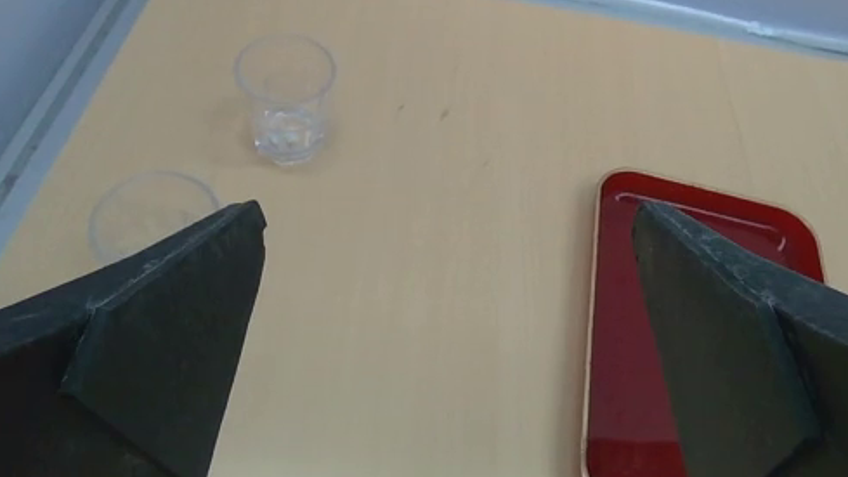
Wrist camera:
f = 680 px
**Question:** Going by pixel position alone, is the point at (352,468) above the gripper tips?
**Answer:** no

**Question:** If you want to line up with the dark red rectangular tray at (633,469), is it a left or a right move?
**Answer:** right

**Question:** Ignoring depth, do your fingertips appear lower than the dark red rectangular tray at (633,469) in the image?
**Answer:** no

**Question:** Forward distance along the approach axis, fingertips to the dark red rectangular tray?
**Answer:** 1.3 centimeters

